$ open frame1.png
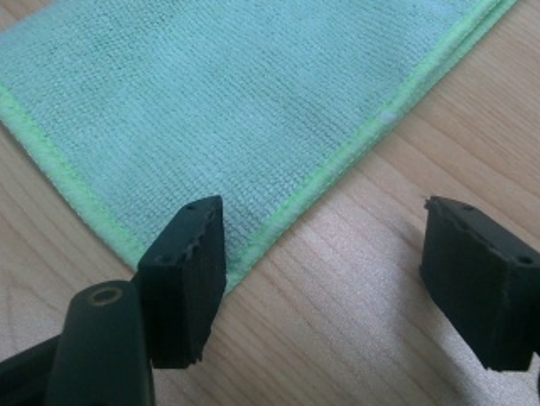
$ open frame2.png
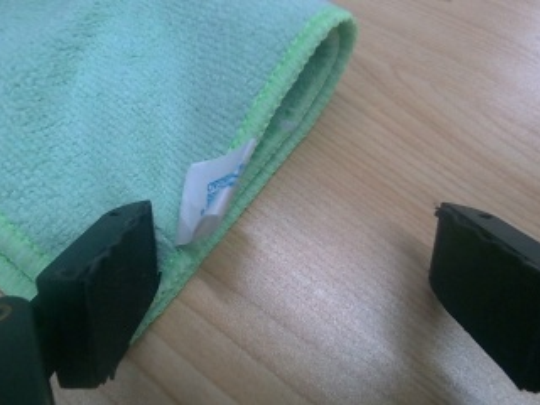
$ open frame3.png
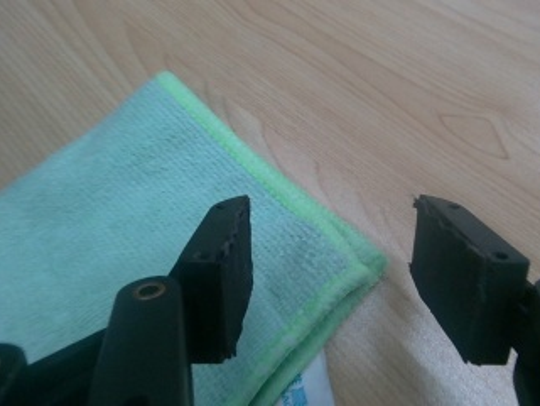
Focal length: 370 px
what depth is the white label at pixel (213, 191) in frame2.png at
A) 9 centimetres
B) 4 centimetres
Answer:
A
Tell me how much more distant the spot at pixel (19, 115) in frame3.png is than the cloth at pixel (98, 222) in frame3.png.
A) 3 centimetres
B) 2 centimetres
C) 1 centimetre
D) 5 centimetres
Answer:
D
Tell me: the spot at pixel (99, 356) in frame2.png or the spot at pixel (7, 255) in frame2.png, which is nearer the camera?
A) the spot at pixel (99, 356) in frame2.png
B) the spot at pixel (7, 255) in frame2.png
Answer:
A
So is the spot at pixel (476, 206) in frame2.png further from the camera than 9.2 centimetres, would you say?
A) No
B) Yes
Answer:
B
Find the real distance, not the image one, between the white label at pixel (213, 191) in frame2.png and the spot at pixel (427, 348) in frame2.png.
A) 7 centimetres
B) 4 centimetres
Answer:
A
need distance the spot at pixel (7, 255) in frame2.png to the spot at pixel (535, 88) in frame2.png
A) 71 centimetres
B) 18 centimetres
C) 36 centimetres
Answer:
B
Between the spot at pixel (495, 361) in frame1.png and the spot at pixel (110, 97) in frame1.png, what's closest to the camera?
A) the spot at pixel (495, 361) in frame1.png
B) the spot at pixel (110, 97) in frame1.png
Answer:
A
